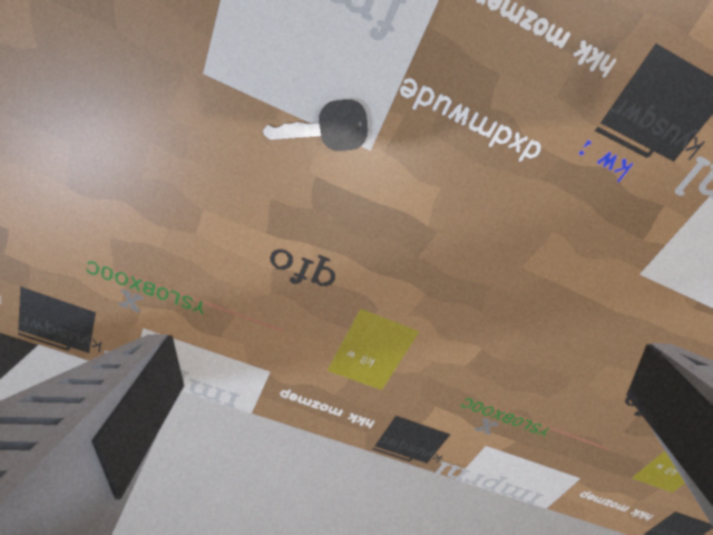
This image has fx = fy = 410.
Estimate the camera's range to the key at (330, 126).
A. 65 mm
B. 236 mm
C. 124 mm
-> B. 236 mm
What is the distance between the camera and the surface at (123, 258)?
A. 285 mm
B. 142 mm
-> A. 285 mm
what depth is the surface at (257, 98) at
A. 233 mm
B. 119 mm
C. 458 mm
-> A. 233 mm
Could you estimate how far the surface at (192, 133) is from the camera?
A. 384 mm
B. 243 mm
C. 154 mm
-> B. 243 mm
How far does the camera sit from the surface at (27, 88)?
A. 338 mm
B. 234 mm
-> B. 234 mm
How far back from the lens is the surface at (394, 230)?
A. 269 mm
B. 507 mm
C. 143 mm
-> A. 269 mm
